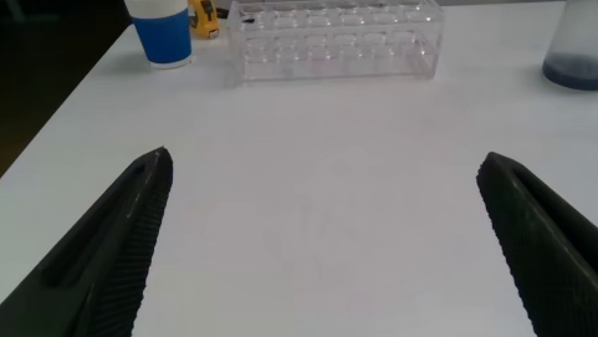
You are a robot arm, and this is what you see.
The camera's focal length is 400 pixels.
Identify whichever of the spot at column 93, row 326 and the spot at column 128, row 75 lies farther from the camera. The spot at column 128, row 75.
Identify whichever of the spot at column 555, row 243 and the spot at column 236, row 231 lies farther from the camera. The spot at column 236, row 231.
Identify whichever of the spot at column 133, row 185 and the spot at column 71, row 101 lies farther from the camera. The spot at column 71, row 101.
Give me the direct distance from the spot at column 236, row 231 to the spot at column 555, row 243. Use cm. 23.5 centimeters.
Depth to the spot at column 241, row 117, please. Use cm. 41.9 centimeters.
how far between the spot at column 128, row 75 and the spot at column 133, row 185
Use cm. 46.7 centimeters.
